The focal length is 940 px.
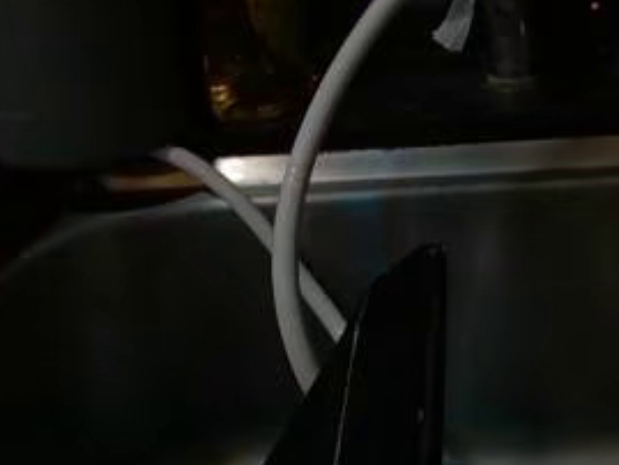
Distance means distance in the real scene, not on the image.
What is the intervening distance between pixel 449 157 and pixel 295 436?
432 mm

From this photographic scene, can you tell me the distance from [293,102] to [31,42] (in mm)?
144

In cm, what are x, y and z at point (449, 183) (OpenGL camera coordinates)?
(7.5, 2.6, -49.0)

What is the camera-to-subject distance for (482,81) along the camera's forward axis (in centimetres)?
54.3

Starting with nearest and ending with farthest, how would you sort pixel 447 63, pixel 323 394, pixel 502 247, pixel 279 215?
pixel 323 394 → pixel 279 215 → pixel 502 247 → pixel 447 63

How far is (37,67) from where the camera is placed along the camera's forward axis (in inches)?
19.03

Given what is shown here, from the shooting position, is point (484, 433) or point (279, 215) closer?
point (279, 215)

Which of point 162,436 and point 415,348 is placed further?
point 162,436

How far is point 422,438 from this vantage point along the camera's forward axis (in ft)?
0.252

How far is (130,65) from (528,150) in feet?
0.698

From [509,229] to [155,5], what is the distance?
21.9 centimetres

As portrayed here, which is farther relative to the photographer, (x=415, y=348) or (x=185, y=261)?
(x=185, y=261)

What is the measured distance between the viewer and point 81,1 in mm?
471

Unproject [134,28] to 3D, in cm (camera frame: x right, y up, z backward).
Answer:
(-8.8, 10.5, -48.9)

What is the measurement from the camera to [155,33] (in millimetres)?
499

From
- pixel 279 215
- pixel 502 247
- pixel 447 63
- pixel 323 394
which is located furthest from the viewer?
pixel 447 63

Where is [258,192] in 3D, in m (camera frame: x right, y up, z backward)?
(-0.026, 0.023, -0.519)

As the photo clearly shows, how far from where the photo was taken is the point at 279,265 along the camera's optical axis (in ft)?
1.268

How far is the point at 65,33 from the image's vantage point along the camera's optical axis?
18.75 inches

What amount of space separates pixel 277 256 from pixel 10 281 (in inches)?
6.00

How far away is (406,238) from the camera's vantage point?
0.500 metres

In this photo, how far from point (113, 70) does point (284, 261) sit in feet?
0.547

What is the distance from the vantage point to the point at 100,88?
49.2 centimetres
